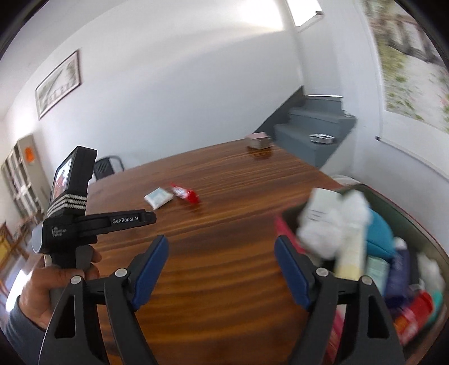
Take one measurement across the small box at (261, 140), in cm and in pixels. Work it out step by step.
Physical size ≈ 10.0 cm
Endpoints: (246, 143), (271, 139)
Size in the image = √((271 - 246)² + (143 - 139)²) = 25 px
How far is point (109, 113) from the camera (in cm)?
158.7
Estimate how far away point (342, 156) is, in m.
1.121
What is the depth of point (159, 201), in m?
0.399
